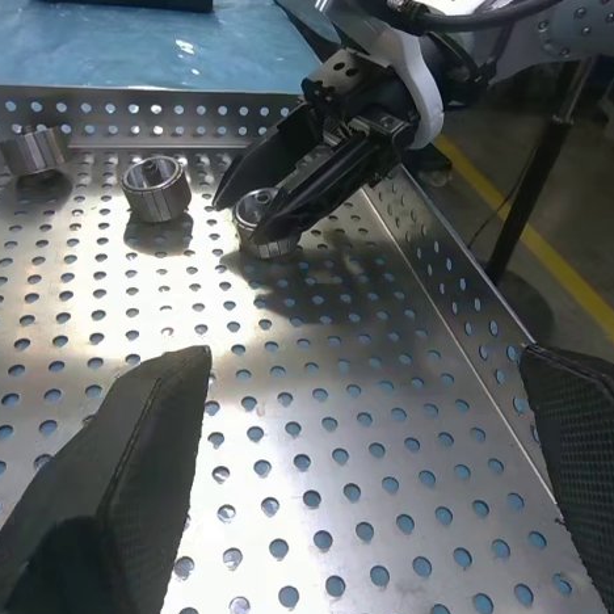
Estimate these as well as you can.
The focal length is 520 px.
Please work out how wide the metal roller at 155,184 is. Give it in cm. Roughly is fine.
~3cm
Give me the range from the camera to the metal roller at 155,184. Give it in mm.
~290mm
